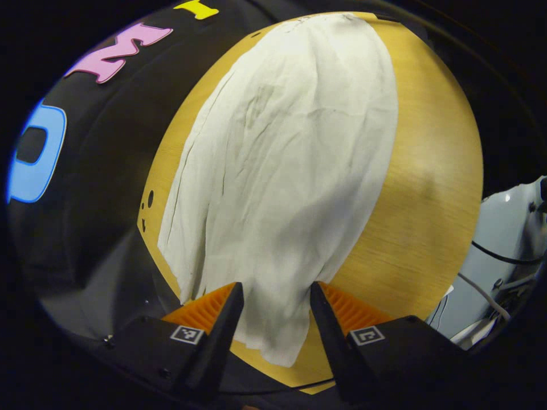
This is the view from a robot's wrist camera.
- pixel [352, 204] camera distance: 0.144 metres
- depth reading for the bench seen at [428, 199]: 0.108 metres
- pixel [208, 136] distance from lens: 0.292 metres
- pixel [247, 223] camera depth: 0.199 metres
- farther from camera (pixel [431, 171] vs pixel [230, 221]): pixel [230, 221]
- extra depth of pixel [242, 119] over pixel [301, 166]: 0.062 metres
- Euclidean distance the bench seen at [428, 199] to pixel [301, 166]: 0.122 metres
